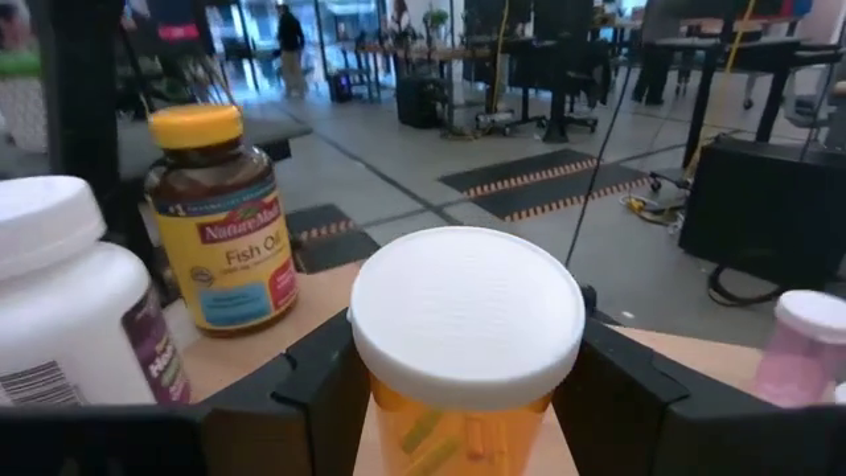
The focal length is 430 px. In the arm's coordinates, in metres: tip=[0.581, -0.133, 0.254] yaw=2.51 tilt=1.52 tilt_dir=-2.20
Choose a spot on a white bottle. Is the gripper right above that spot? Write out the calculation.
White bottle: at (86, 344)
Spot straight below the gripper: (461, 311)
Gap right in the picture ~ -0.123 m
Gap up in the picture ~ 0.022 m (measured in the arm's xy plane; from this camera angle, the point appears below the landing spot)
Picture right, in the arm's axes = (cos(yaw), sin(yaw)) = (cos(2.51), sin(2.51)) = (-0.807, 0.590)
Picture up, in the arm's axes = (-sin(yaw), cos(yaw)) = (-0.590, -0.807)
Move = gap right * picture right + gap up * picture up = -0.123 * (-0.807, 0.590) + 0.022 * (-0.590, -0.807) = (0.086, -0.090) m
Goal = tip + move = (0.581, -0.133) + (0.086, -0.090) = (0.667, -0.223) m
Length of the move = sqrt(0.086**2 + (-0.090)**2) = 0.124 m
Lined up (within 0.02 m)? 0.124 >= 0.02, so no
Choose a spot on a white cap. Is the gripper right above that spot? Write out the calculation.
White cap: at (468, 304)
Spot straight below the gripper: (461, 311)
Gap right in the picture ~ 0.001 m
Gap up in the picture ~ -0.023 m
Picture right, in the arm's axes = (cos(yaw), sin(yaw)) = (cos(2.51), sin(2.51)) = (-0.807, 0.590)
Picture up, in the arm's axes = (-sin(yaw), cos(yaw)) = (-0.590, -0.807)
Move = gap right * picture right + gap up * picture up = 0.001 * (-0.807, 0.590) + (-0.023) * (-0.590, -0.807) = (0.013, 0.019) m
Goal = tip + move = (0.581, -0.133) + (0.013, 0.019) = (0.594, -0.114) m
Length of the move = sqrt(0.013**2 + 0.019**2) = 0.023 m
Lined up (within 0.02 m)? 0.023 >= 0.02, so no
